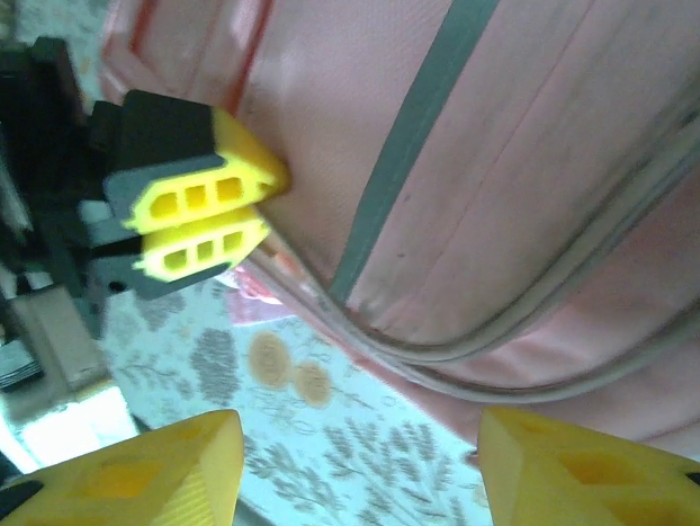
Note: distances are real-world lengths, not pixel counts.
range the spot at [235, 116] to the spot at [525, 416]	6.7 inches
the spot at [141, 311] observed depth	15.8 inches
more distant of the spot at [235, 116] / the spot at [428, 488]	the spot at [428, 488]
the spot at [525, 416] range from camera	3.3 inches
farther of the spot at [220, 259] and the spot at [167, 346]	the spot at [167, 346]
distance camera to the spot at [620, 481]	2.6 inches
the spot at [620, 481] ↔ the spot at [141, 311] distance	16.0 inches
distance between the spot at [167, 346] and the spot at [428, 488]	9.8 inches
